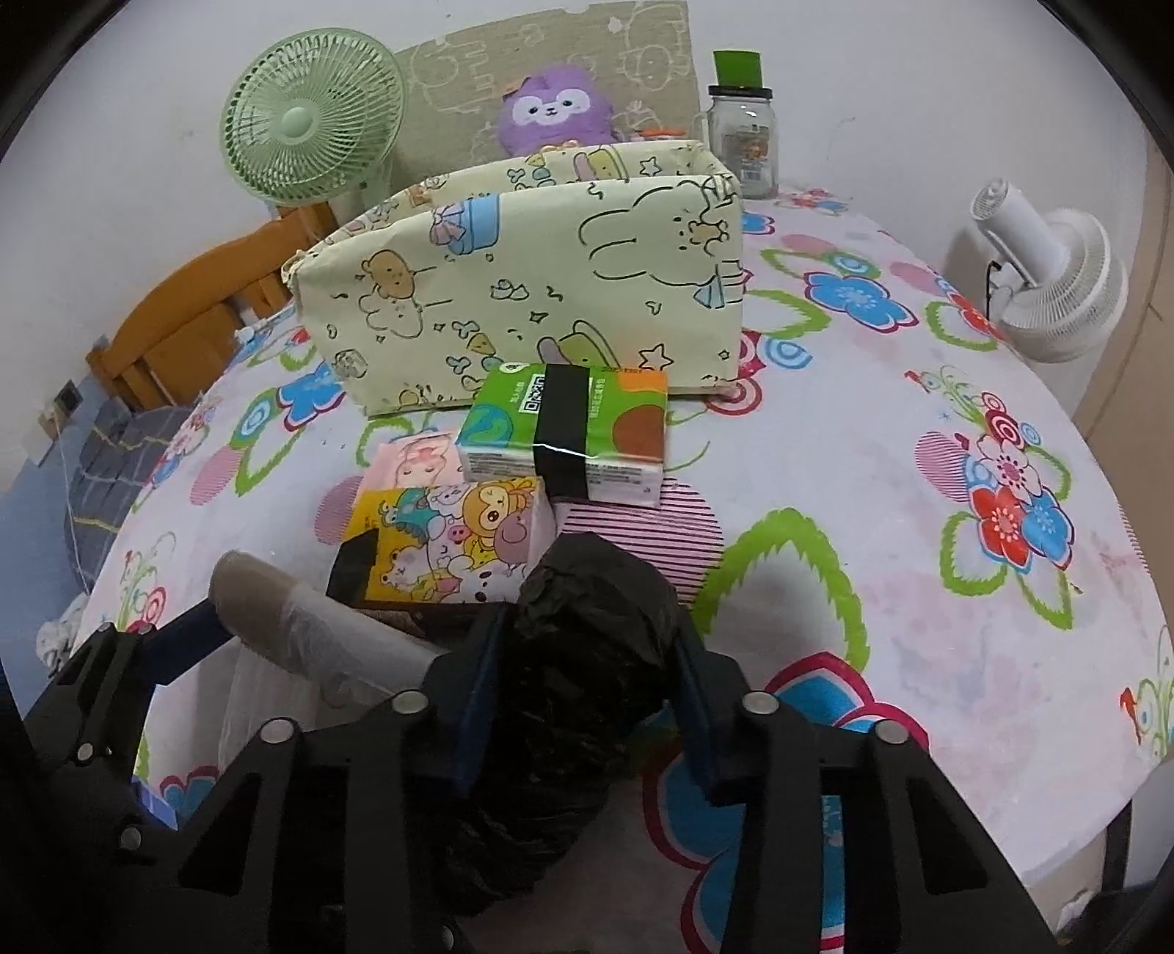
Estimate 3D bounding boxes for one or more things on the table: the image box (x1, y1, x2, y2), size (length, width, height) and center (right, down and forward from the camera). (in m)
1. yellow cartoon tissue pack: [456, 363, 666, 507]; [0.069, 0.049, 0.034]; [-0.005, -0.014, 0.170] m

